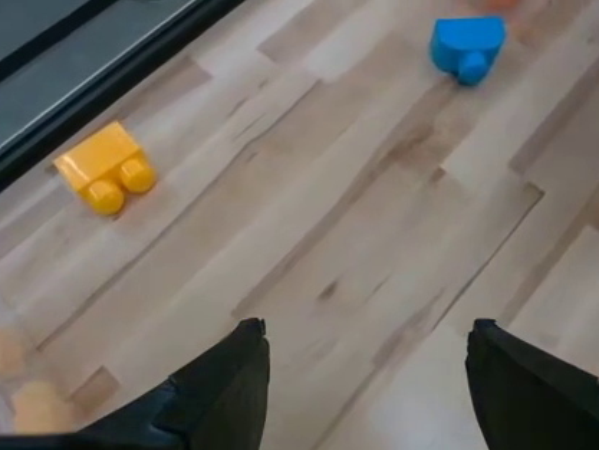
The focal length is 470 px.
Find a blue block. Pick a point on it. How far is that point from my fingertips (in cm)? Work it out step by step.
Where the fingertips would meet: at (370, 340), depth ~ 11.0 cm
Blue block: at (467, 48), depth ~ 42.9 cm
Forward = object depth - fingertip depth = 42.9 - 11.0 = 31.9 cm
Right of the fingertips ~ 12.0 cm
Down from the fingertips ~ -21.4 cm
Total distance = sqrt(forward**2 + right**2 + down**2) = sqrt(31.9**2 + 12.0**2 + (-21.4)**2) = 40.2 cm
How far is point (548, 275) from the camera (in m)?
0.390
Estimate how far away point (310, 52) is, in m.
0.464
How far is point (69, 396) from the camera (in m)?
0.354
